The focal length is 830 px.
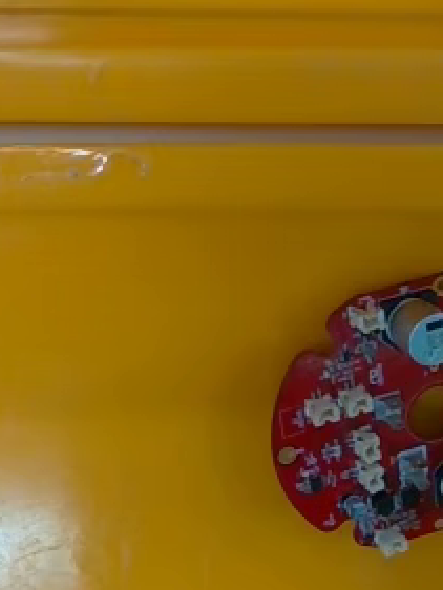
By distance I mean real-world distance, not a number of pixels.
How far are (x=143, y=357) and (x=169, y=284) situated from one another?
0.026m

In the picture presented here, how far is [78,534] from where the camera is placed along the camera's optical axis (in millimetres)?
280

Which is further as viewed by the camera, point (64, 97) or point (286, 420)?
point (286, 420)

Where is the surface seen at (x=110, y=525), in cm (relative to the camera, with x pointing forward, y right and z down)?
(28.0, -3.8, 8.0)

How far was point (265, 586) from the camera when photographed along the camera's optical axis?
0.296 metres

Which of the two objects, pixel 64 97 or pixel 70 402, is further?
pixel 70 402

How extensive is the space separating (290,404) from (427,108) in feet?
0.353

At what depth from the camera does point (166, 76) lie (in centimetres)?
17.0

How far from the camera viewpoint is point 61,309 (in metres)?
0.251

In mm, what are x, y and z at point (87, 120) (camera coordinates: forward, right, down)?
(170, -28, -36)

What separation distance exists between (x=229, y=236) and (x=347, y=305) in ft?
0.131

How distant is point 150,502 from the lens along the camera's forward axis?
0.914 ft

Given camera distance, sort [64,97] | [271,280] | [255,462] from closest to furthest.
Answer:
[64,97]
[271,280]
[255,462]

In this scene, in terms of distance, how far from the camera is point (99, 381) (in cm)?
26.0

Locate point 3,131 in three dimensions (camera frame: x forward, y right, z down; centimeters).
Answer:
(17.2, -4.6, -3.5)

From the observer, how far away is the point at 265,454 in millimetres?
277

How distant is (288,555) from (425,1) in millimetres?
184

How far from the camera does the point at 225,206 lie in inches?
7.14

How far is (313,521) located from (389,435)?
0.126ft

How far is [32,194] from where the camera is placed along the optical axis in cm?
17.4

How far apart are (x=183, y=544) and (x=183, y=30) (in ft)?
0.560

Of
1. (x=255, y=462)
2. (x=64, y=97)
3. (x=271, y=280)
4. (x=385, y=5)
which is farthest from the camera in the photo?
(x=255, y=462)

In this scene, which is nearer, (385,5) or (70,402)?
(385,5)
